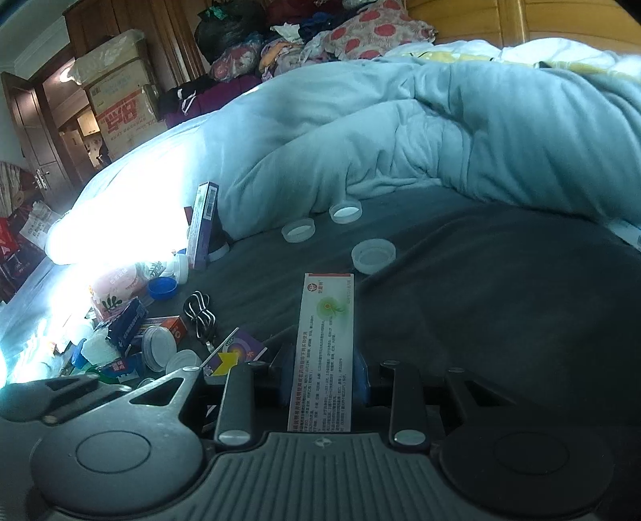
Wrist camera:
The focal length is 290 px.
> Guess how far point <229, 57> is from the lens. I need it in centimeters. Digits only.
118.4
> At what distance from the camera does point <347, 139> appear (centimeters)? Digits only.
37.2
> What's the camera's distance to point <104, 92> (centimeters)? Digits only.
111.1
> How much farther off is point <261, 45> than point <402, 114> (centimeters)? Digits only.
79.1
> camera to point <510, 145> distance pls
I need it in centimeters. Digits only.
29.6
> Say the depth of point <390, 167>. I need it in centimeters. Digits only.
37.2
